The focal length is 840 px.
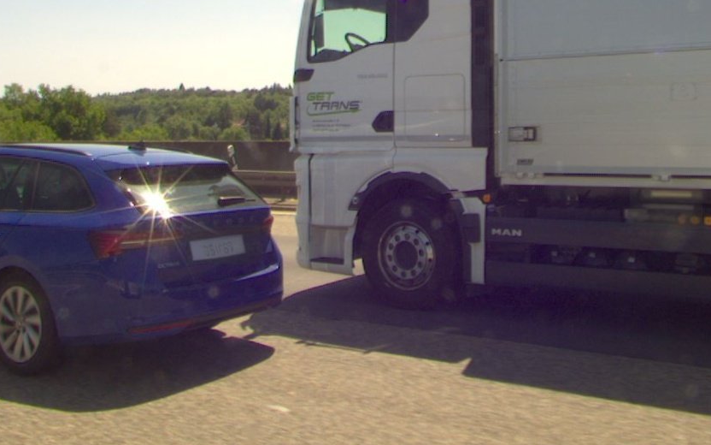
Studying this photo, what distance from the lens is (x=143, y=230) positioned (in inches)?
201

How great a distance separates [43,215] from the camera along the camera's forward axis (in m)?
5.53

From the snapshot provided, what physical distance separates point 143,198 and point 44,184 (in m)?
0.89

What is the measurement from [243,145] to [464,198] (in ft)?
44.6

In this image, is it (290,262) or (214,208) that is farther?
(290,262)

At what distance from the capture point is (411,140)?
24.7 ft

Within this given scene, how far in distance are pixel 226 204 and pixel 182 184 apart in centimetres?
32

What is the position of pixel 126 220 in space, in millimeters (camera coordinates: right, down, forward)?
(-1397, -20, 5196)

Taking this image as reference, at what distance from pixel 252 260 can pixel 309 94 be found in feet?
9.70

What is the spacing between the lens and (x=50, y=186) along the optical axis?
5682mm

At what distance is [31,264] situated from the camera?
5435mm

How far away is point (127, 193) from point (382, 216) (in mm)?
3381

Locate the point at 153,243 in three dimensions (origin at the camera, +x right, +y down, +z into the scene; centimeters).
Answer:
(-120, 11, 506)

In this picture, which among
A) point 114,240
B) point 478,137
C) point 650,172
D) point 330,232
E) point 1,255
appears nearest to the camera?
point 114,240

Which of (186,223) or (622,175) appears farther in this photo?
(622,175)

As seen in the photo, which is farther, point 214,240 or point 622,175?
point 622,175

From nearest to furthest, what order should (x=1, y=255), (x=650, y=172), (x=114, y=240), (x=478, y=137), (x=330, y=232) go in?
(x=114, y=240)
(x=1, y=255)
(x=650, y=172)
(x=478, y=137)
(x=330, y=232)

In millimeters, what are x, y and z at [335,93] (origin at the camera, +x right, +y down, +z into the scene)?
(-193, -1182, 7941)

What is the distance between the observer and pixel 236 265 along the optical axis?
5.44 meters

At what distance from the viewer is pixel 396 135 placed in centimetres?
758

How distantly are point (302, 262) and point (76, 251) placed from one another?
155cm

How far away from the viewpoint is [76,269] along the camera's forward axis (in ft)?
17.1

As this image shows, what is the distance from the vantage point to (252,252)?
5572mm
